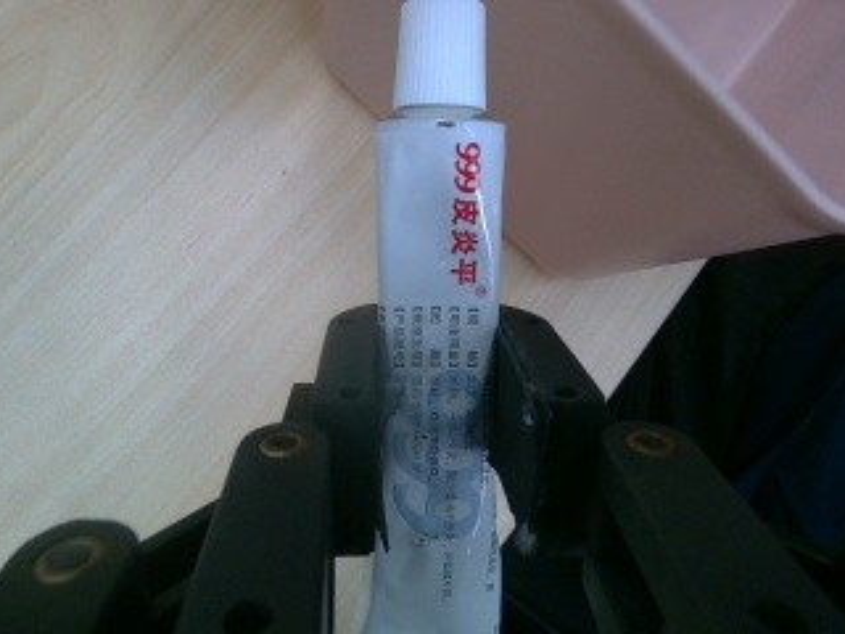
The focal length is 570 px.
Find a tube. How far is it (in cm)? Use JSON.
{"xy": [439, 146], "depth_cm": 9.1}
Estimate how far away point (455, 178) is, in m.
0.092
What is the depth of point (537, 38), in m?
0.126
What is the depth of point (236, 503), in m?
0.061
